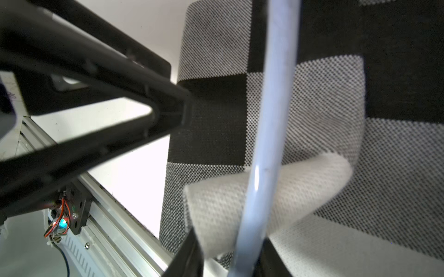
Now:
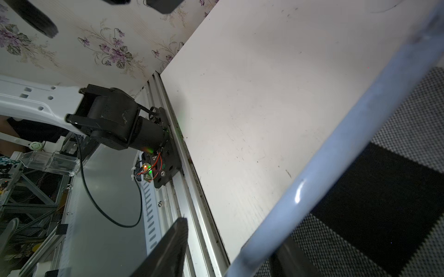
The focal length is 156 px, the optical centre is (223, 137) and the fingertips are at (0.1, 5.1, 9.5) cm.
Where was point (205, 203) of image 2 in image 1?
[130, 215]
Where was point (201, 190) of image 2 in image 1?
[120, 205]
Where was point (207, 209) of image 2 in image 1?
[134, 218]
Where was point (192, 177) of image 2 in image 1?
[109, 199]
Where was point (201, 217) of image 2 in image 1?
[133, 231]
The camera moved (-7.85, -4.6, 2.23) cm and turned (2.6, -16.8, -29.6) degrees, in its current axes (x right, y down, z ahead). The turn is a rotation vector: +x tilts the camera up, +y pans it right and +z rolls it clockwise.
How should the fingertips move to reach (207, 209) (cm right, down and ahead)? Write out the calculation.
Match in image 1: (134, 218)
Lens distortion: small
With the camera's turn undone = (134, 218) rotated by (-2.6, 16.8, 29.6) degrees = (159, 177)
Parallax in x = 159 - 207 = -48 px
Pixels from centre = 159 - 223 = -64 px
Depth = (focal length * move right - pixels from centre * move ahead) / parallax = (156 * (-7.85) - (-64) * 2.23) / (-48) = (-1224.6 - (-142.72)) / (-48) = -1081.88 / (-48) = 22.5 cm
Right of the camera ~ -2.3 cm
Down from the camera ~ 9.6 cm
From the fingertips = (right, down, depth) - fingertips = (-2.3, 9.6, 22.5) - (0.1, 5.1, 9.5) = (-2.4, 4.5, 13.0) cm
Between the fingers? no
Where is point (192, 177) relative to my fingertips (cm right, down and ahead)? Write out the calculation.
Match in image 1: (109, 199)
Lens distortion: small
With the camera's turn undone = (109, 199) rotated by (-2.6, 16.8, 29.6) degrees = (152, 152)
Parallax in x = 152 - 192 = -40 px
Pixels from centre = 152 - 223 = -71 px
Depth = (focal length * move right - pixels from centre * move ahead) / parallax = (156 * (-7.85) - (-71) * 2.23) / (-40) = (-1224.6 - (-158.33)) / (-40) = -1066.27 / (-40) = 26.7 cm
Right of the camera ~ -5.3 cm
Down from the camera ~ 6.3 cm
From the fingertips = (right, down, depth) - fingertips = (-5.3, 6.3, 26.7) - (0.1, 5.1, 9.5) = (-5.4, 1.2, 17.2) cm
Between the fingers? no
